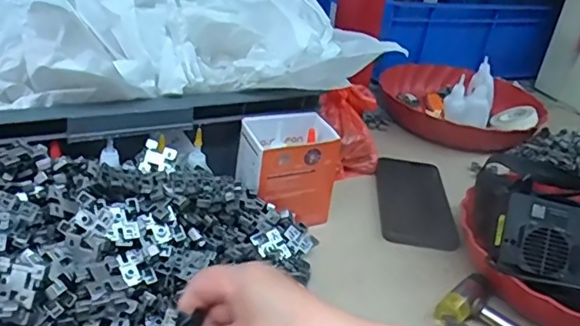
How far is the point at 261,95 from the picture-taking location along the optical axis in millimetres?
548

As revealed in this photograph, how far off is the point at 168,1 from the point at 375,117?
370mm

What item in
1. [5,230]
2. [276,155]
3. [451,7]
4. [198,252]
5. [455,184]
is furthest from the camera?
[451,7]

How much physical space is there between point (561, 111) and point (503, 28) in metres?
0.187

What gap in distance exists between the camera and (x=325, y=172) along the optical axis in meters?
0.545

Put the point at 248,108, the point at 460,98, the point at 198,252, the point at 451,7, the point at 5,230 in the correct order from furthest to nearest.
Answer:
the point at 451,7 > the point at 460,98 > the point at 248,108 > the point at 198,252 > the point at 5,230

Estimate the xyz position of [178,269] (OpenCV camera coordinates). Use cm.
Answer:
(-8.8, 8.4, 43.3)

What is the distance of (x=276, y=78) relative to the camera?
1.750ft

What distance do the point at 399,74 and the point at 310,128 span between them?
0.385 meters

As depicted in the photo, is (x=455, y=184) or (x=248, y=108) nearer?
(x=248, y=108)

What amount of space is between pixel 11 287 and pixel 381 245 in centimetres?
34.2

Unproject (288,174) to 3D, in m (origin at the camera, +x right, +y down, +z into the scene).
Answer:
(-0.001, 0.011, 0.519)

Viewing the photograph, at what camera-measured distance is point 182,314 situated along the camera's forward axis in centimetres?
33.6

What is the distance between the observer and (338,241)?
0.549 m

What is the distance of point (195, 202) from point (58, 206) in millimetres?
106

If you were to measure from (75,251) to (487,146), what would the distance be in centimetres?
56.6

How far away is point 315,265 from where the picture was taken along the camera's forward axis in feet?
1.658

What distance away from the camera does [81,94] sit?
0.468 m

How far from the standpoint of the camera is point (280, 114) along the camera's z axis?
0.562m

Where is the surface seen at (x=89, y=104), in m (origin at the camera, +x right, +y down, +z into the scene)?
(-0.176, -0.051, 0.483)

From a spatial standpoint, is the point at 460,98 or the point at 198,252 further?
the point at 460,98

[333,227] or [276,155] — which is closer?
[276,155]

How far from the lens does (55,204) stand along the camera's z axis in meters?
0.402
